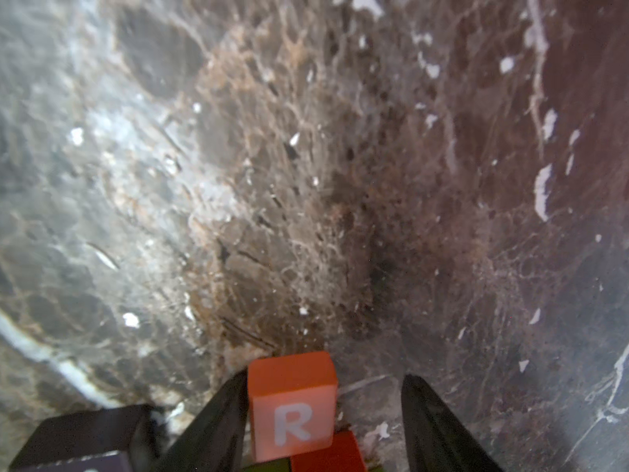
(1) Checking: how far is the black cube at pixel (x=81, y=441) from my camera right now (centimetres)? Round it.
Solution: 8 centimetres
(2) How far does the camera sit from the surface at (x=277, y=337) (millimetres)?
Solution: 92 millimetres
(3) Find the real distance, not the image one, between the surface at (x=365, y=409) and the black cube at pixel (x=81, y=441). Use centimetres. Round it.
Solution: 10 centimetres
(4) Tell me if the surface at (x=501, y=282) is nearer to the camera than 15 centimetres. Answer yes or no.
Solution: yes
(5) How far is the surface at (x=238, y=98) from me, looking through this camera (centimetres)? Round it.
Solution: 7 centimetres
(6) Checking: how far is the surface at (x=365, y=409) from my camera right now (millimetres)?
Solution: 115 millimetres
